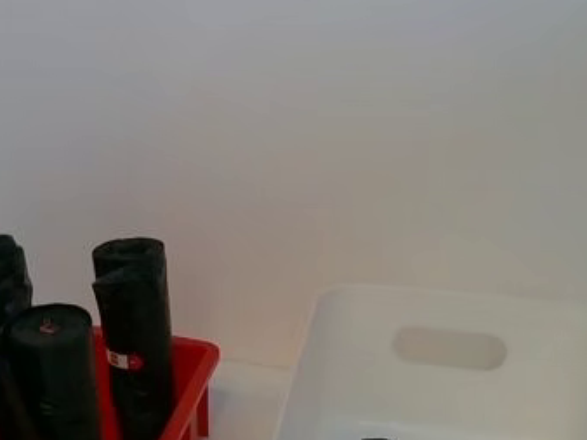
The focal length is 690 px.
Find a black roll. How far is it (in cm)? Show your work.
Location: (131, 270)
Edge pixels: (107, 353), (170, 348)
Apparent span = √((170 − 107)² + (353 − 348)²) = 63 px
Real span ≈ 4.1 cm
Depth = focal length × real span / apparent span = 690 × 4.1 / 63 = 44.9 cm
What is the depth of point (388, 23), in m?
0.478
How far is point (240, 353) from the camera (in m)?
0.619
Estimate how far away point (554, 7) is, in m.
0.445
